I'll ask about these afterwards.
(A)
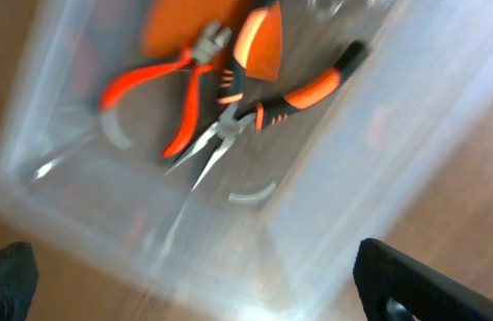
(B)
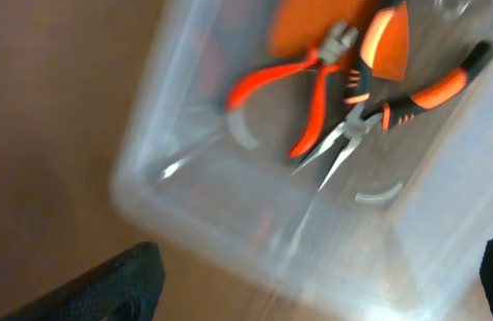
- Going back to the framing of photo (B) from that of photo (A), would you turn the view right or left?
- left
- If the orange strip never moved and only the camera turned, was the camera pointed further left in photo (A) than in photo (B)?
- no
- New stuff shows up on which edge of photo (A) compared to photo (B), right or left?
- right
